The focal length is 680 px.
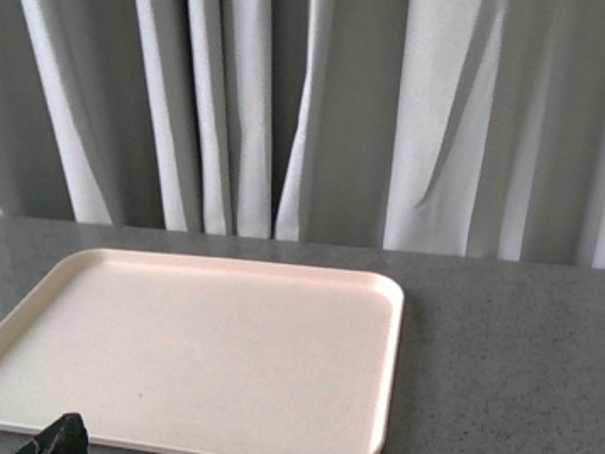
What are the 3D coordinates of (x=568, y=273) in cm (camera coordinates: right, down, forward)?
(23.8, 4.2, 59.7)

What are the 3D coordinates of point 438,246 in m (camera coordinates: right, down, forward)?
(0.125, 0.018, 0.620)

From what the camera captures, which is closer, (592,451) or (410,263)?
(592,451)

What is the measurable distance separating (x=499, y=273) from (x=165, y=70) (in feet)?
1.119

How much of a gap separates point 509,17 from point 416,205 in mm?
177

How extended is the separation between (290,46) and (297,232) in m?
0.173

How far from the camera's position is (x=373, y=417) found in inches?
17.19

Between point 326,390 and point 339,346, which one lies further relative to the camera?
point 339,346

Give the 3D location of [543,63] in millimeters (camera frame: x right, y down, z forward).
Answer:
(182, -123, 518)

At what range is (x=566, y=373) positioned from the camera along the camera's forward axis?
0.472 metres

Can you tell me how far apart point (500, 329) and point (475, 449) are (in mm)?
136

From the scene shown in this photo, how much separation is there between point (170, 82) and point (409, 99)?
0.679ft

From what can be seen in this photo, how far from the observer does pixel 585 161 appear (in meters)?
0.575

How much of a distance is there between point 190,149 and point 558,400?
15.21 inches

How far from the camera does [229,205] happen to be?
2.151 feet

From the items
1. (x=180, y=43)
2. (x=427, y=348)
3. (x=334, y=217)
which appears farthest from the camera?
(x=334, y=217)

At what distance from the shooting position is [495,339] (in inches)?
20.14

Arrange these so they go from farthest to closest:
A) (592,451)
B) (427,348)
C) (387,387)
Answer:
1. (427,348)
2. (387,387)
3. (592,451)

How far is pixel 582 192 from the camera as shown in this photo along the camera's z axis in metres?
0.589

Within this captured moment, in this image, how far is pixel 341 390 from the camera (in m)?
0.462

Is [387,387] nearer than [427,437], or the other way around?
[427,437]

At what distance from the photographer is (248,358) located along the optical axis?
49.6 centimetres

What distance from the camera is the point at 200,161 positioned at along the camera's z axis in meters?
0.649
